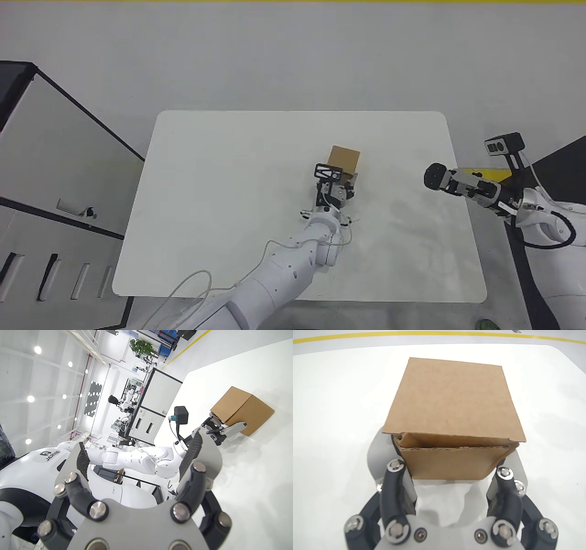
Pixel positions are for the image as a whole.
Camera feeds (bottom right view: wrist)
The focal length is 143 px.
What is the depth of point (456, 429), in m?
0.082
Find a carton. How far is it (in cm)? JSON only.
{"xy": [454, 405], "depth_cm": 9.3}
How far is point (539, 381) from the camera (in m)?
0.268
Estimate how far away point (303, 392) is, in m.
0.186
